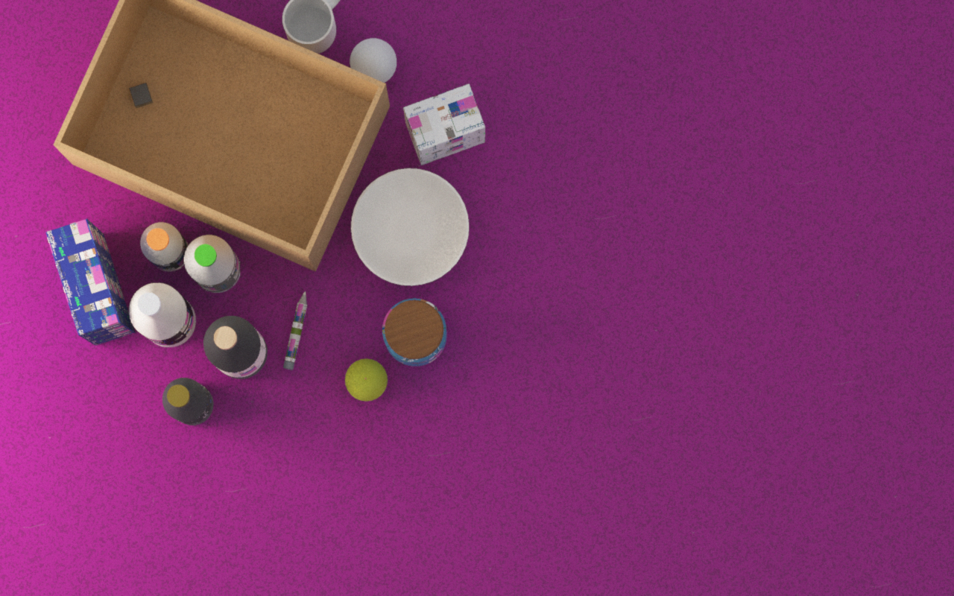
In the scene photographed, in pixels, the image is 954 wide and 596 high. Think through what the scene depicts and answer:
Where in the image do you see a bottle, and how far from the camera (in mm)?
[164, 246], 4589 mm

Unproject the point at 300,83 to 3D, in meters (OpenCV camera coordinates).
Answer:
(-0.252, -0.306, 4.784)

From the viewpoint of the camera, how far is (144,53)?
478.7 centimetres

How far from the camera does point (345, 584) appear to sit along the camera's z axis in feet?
15.514

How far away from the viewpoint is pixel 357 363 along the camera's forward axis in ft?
15.458

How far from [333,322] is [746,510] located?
0.643 metres

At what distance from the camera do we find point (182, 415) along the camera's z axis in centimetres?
459.1

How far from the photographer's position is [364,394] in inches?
185.16

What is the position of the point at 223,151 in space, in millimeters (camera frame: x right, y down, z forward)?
(-361, -209, 4776)

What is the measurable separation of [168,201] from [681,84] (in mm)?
752

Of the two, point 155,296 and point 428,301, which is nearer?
point 155,296

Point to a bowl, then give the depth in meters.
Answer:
(410, 226), 4.766 meters

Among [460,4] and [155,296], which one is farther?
[460,4]

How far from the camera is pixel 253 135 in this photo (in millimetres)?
4778

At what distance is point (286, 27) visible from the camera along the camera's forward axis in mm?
4736

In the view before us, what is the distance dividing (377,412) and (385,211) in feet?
0.937

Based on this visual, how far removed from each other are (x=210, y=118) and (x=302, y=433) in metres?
0.469

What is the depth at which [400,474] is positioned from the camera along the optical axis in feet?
15.556
